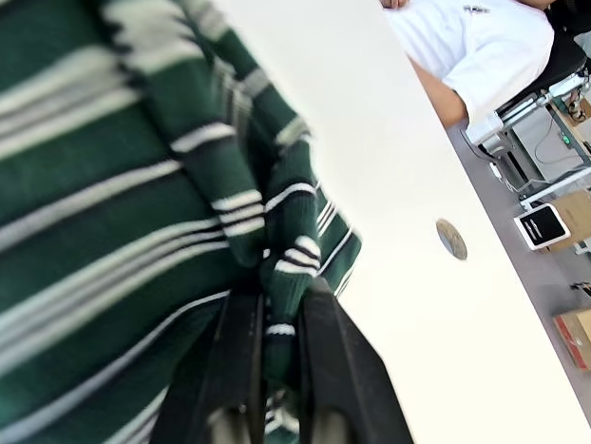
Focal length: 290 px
[INFO] farther object (the surface at [276, 335] | the surface at [458, 34]): surface at [458, 34]
[INFO] closest to lens, the surface at [255, 331] or the surface at [460, 69]: surface at [255, 331]
[INFO] range to the surface at [175, 251] (m): 0.085
[INFO] range the surface at [458, 34] to the surface at [132, 244] (m): 1.044
[INFO] viewer distance to the surface at [132, 244] (m): 0.081
[INFO] camera-to-surface at [296, 300] distance (m): 0.070
[INFO] direct distance the surface at [296, 300]–the surface at [460, 69] (m): 0.954
